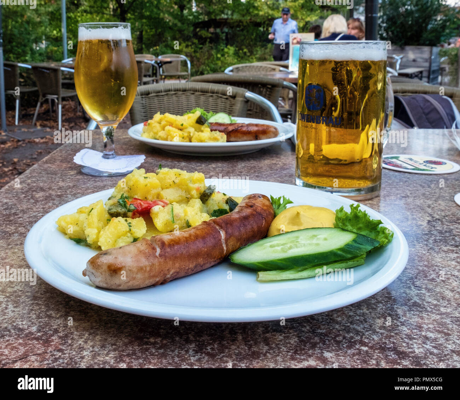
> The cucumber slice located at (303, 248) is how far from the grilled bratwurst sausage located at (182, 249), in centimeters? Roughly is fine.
Approximately 9cm
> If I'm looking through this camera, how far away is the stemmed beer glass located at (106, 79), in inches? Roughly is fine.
Approximately 34in
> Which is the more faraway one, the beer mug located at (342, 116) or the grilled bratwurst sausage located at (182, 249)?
The beer mug
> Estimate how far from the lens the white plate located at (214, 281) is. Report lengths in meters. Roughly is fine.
Approximately 0.53m
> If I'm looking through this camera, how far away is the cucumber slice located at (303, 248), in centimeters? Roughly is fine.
Approximately 53cm
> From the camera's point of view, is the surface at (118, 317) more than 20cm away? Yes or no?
Yes
